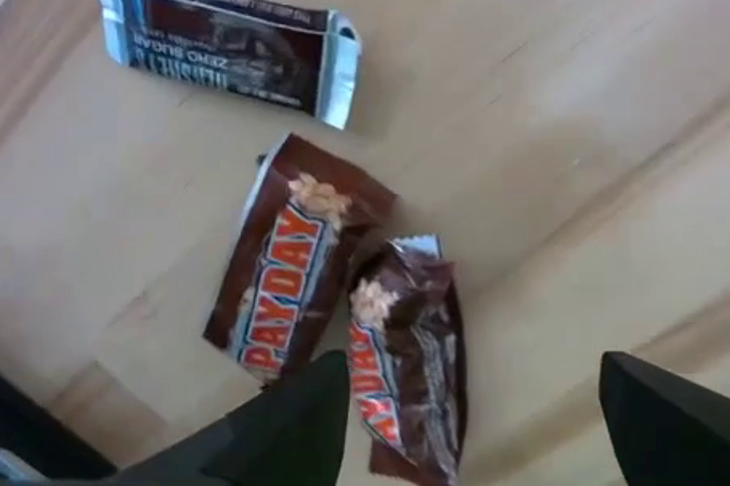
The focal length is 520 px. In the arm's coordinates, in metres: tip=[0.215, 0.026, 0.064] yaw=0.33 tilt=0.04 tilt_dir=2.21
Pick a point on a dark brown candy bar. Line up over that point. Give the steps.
Dark brown candy bar: at (405, 352)
Where the gripper would land: (462, 270)
Error right in the image ≈ -0.019 m
Error up in the image ≈ -0.022 m
Image right, in the arm's axes = (cos(yaw), sin(yaw)) = (cos(0.33), sin(0.33)) = (0.946, 0.324)
Image up, in the arm's axes = (-sin(yaw), cos(yaw)) = (-0.324, 0.946)
Move = error right · image right + error up · image up = -0.019 · (0.946, 0.324) + (-0.022) · (-0.324, 0.946) = (-0.011, -0.027) m
Target = tip + move = (0.215, 0.026) + (-0.011, -0.027) = (0.204, -0.001) m
Distance to move = √((-0.011)² + (-0.027)²) = 0.029 m
Lined up to begin with (within 0.02 m)? 0.029 ≥ 0.02, so no
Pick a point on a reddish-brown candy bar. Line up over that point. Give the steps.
Reddish-brown candy bar: at (320, 202)
Where the gripper would land: (462, 270)
Error right in the image ≈ -0.044 m
Error up in the image ≈ 0.027 m
Image right, in the arm's axes = (cos(yaw), sin(yaw)) = (cos(0.33), sin(0.33)) = (0.946, 0.324)
Image up, in the arm's axes = (-sin(yaw), cos(yaw)) = (-0.324, 0.946)
Move = error right · image right + error up · image up = -0.044 · (0.946, 0.324) + 0.027 · (-0.324, 0.946) = (-0.050, 0.011) m
Target = tip + move = (0.215, 0.026) + (-0.050, 0.011) = (0.165, 0.037) m
Distance to move = √((-0.050)² + 0.011²) = 0.051 m
Lined up to begin with (within 0.02 m)? 0.051 ≥ 0.02, so no
